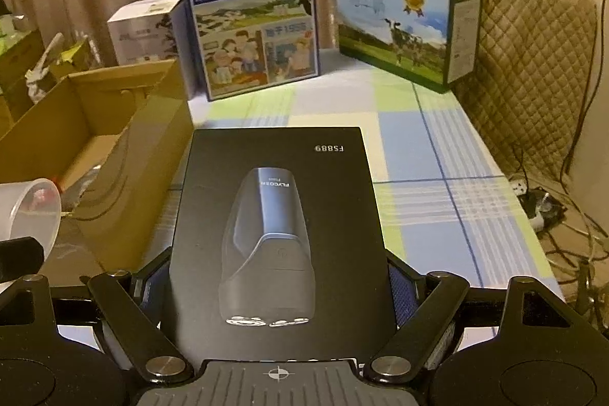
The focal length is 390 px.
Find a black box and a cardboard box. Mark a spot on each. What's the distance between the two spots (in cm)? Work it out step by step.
Black box: pixel (279, 262), depth ≈ 11.6 cm
Cardboard box: pixel (408, 19), depth ≈ 62.5 cm
Offset across the image ≈ 36.6 cm
Depth offset = 62.5 − 11.6 = 50.9 cm
Straight-line distance = √(offset across the image² + depth offset²) = √(36.6² + 50.9²) = 62.7 cm
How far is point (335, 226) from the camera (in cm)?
12.5
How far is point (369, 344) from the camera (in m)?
0.099
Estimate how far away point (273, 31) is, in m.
0.658
